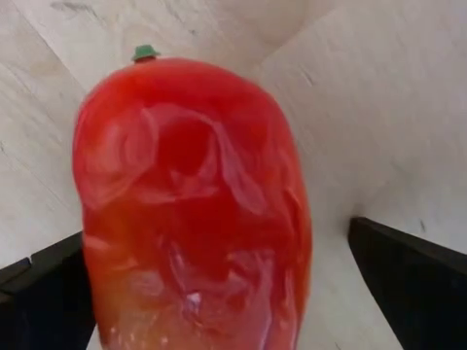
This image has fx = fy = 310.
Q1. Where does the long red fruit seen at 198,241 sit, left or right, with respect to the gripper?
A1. left

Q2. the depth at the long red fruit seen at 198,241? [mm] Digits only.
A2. 69

